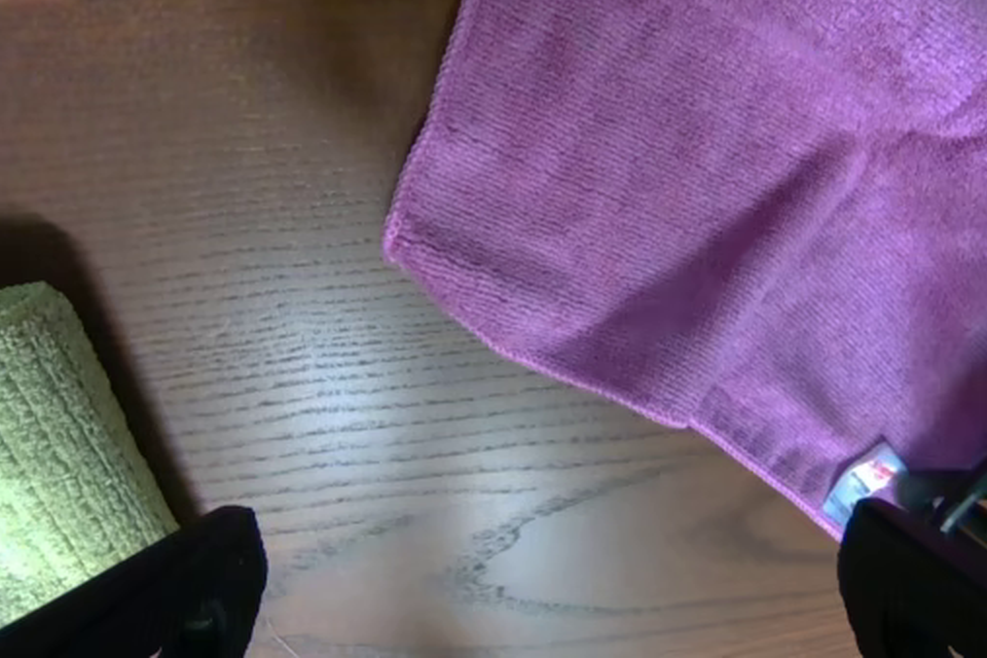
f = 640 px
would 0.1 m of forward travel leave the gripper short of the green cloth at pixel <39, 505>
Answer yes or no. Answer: no
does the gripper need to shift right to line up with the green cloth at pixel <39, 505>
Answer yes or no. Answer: no
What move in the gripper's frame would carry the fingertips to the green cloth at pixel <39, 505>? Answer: 0.135 m to the left, 0.050 m down, 0.058 m forward
